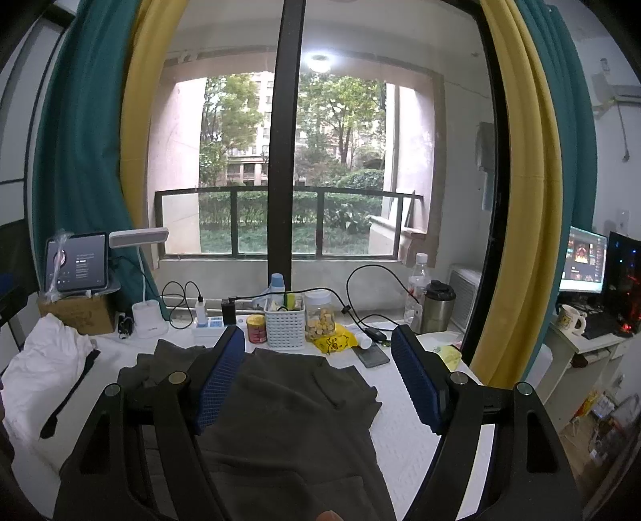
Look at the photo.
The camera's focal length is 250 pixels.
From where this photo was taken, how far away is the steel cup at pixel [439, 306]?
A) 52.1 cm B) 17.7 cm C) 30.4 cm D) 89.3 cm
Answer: A
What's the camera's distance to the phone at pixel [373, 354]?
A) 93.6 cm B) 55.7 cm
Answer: B
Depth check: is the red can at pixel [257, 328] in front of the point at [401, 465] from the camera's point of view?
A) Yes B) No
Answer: B
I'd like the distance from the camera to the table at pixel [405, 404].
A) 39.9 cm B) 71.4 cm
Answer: A
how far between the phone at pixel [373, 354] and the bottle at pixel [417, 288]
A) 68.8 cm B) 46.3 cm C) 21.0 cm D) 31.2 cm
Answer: C
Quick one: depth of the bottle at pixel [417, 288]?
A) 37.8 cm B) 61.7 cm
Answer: B
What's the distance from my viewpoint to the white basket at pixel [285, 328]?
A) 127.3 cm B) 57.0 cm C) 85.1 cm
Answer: B
